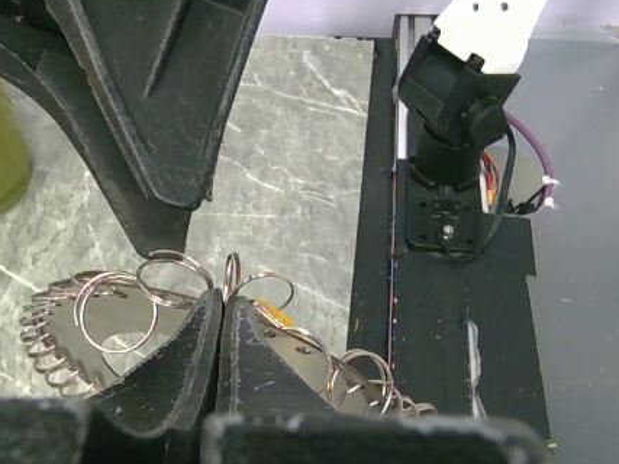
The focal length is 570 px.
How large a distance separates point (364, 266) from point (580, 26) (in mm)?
474

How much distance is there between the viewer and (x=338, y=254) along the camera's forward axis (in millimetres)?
533

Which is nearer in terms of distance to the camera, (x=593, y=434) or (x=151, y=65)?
(x=151, y=65)

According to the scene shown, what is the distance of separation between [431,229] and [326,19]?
391mm

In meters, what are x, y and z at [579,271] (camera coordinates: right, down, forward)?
(0.235, 0.035, 0.523)

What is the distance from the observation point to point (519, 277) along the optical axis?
51.7 centimetres

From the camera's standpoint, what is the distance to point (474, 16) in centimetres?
44.8

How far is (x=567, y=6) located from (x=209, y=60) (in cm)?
71.8

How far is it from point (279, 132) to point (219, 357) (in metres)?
0.548

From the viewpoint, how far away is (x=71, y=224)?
1.802 feet

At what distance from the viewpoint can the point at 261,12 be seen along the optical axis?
0.176 metres

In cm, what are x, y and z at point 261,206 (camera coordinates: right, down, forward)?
(-4.9, -2.5, 56.7)

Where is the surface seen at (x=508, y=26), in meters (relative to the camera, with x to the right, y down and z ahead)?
(0.147, -0.153, 0.442)

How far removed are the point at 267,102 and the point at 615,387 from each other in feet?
1.465

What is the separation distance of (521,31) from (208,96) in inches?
14.10

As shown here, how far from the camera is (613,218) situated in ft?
1.846

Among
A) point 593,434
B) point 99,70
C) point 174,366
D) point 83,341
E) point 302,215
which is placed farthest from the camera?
point 302,215

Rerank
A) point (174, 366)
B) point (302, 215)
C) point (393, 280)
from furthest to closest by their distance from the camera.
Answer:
point (302, 215) → point (393, 280) → point (174, 366)

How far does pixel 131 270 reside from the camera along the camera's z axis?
0.515 metres

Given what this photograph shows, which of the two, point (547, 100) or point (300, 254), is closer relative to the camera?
point (300, 254)

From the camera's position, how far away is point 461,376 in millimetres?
458

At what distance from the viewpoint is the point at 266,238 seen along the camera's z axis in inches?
21.36

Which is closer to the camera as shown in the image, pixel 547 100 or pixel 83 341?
pixel 83 341
